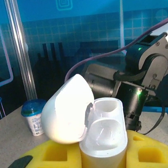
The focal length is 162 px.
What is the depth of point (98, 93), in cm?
25.4
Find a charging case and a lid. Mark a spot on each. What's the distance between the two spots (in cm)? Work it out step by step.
Charging case: at (104, 141), depth ≈ 6.6 cm
Lid: at (67, 112), depth ≈ 6.6 cm
Offset across the image ≈ 1.9 cm
Depth offset = 6.6 − 6.6 = 0.0 cm
Distance = √(offset across the image² + depth offset²) = √(1.9² + 0.0²) = 1.9 cm
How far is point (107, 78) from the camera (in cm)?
26.2
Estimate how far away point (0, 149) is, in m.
0.520
